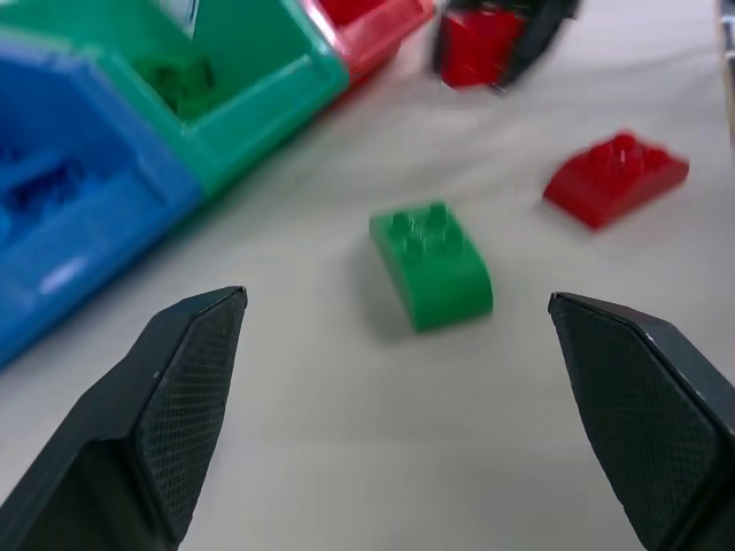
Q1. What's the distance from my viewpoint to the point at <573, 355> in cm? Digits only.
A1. 9

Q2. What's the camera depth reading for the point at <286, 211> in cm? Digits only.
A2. 22

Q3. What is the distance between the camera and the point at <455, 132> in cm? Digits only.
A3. 25

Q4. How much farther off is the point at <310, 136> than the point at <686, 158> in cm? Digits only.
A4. 5

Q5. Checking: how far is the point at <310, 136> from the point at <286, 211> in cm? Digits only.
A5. 7

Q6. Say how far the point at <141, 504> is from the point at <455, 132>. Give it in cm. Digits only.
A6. 24

